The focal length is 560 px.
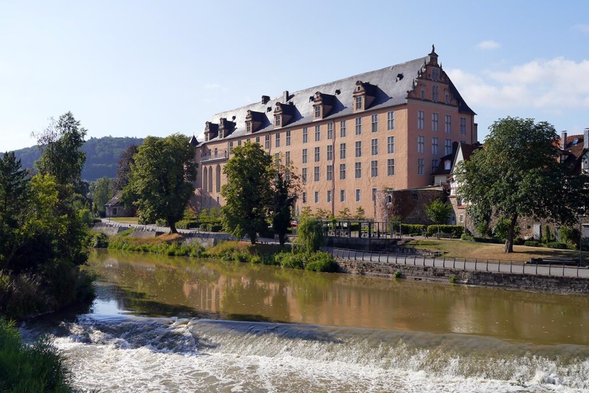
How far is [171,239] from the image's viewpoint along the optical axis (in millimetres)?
63022

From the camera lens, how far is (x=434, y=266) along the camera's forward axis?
3608cm

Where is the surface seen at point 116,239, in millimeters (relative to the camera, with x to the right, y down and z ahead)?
(-22009, 5241, 69358)

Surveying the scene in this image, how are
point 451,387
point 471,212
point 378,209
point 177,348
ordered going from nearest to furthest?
point 451,387, point 177,348, point 471,212, point 378,209

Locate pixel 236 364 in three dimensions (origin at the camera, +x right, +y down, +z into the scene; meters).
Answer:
(-1.97, 5.68, 18.99)

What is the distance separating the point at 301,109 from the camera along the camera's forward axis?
7743 centimetres

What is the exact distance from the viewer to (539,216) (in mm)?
37393

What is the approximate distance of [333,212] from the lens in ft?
225

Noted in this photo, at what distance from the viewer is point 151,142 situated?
66413 mm

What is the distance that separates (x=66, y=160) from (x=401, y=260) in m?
25.5

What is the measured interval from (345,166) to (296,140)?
1043 centimetres

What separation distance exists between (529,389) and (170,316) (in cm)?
1533

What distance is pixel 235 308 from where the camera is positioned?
28.0 m

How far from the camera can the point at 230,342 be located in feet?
68.5

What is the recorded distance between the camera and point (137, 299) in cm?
3036

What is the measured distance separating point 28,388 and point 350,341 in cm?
1151

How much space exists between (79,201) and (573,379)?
43.4 m

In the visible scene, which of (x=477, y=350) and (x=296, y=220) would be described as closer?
(x=477, y=350)

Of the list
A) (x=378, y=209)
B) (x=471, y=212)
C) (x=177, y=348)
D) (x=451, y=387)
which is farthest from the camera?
(x=378, y=209)

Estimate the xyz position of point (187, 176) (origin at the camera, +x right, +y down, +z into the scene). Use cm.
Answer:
(-1447, -267, 7573)

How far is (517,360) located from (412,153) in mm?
43349

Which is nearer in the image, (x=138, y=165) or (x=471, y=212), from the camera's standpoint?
(x=471, y=212)

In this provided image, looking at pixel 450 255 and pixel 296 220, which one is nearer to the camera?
pixel 450 255
